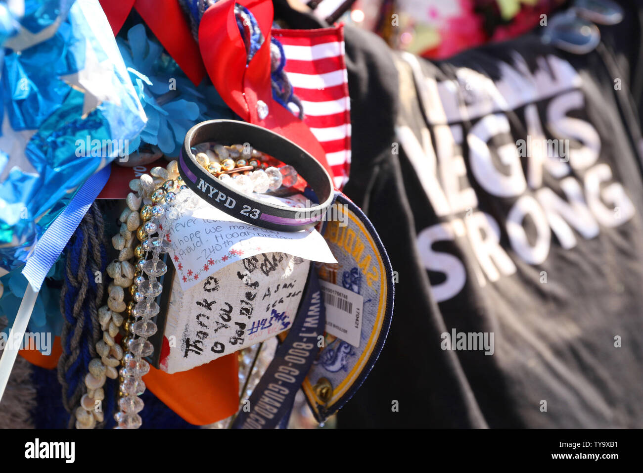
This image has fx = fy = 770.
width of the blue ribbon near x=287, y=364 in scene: 1.9cm
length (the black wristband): 6.7cm
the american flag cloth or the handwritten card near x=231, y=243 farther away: the american flag cloth
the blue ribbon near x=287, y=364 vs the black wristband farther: the blue ribbon
